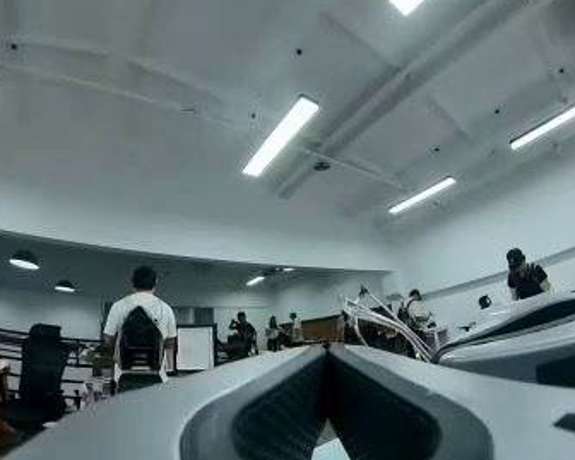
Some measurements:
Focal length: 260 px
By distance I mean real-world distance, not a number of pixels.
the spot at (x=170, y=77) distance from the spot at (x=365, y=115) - 2.31 meters.
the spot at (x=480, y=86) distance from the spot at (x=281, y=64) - 2.40 meters.
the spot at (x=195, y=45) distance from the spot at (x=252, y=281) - 4.62 meters.
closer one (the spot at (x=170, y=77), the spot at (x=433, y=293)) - The spot at (x=170, y=77).
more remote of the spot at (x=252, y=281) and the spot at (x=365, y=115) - The spot at (x=252, y=281).
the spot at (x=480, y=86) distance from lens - 2.36 meters.
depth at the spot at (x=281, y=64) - 2.44 meters.
